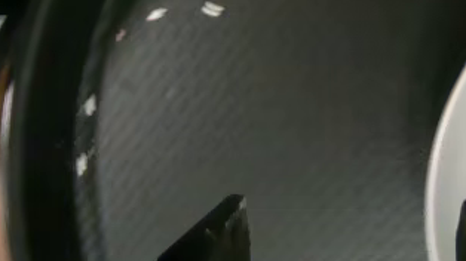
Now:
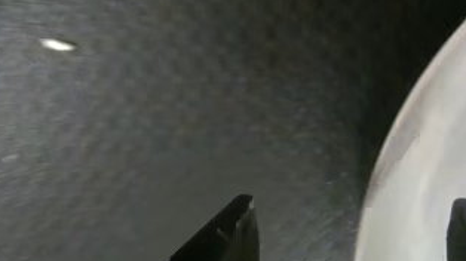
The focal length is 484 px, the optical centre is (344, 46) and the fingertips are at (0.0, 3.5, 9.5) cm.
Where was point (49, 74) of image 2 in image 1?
[203, 31]
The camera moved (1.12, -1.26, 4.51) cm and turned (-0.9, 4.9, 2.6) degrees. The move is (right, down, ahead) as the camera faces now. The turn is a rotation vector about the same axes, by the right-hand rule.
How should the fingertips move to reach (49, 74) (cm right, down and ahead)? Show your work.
In image 1: (203, 31)
Lens distortion: small
Without the rotation = (203, 31) rotated by (0.9, -4.9, -2.6) degrees = (156, 30)
Disparity in x = 156 − 49 = 107 px
Pixels from centre = 156 − 344 = -188 px
Depth = (focal length × move right − pixels from centre × move ahead) / disparity = (484 × 1.12 − (-188) × 4.51) / 107 = (542.08 − (-847.88)) / 107 = 1389.96 / 107 = 13.0 cm
Right of the camera = (x − centre x) × depth / focal length = (49 − 344) × 13.0 / 484 = -7.9 cm
Down from the camera = (y − centre y) × depth / focal length = (74 − 46) × 13.0 / 484 = 0.8 cm
From the fingertips = (right, down, depth) − fingertips = (-7.9, 0.8, 13.0) − (0.0, 3.5, 9.5) = (-7.9, -2.7, 3.5) cm
Is that point where the fingertips would close? no
